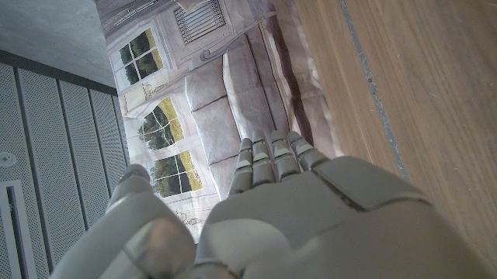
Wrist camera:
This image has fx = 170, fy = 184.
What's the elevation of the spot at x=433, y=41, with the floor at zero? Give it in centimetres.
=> 0.0 centimeters.
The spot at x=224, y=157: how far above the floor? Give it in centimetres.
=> 37.4 centimeters.
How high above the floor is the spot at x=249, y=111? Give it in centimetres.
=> 24.7 centimeters.
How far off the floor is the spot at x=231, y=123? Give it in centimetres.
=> 31.5 centimeters.
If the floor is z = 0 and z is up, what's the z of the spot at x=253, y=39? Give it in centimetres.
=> 17.1 centimeters.
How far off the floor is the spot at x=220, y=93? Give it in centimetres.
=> 32.5 centimeters.
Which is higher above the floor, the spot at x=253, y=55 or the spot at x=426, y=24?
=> The spot at x=253, y=55.
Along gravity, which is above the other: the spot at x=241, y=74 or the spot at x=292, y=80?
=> The spot at x=241, y=74.
